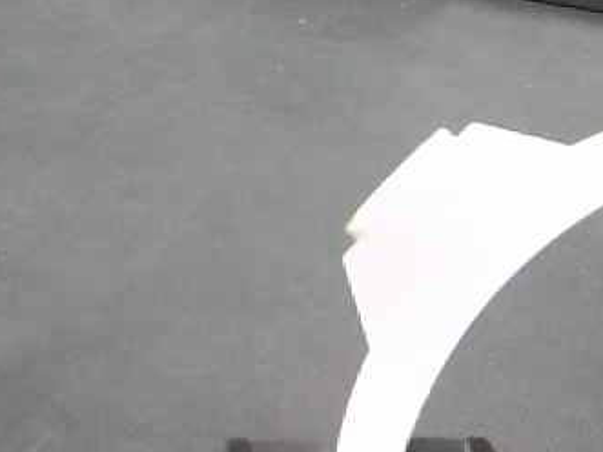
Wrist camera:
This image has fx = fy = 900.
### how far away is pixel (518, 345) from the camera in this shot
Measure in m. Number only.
0.59

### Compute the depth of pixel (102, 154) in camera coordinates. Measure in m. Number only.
0.78

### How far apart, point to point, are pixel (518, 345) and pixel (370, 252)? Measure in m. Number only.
0.49

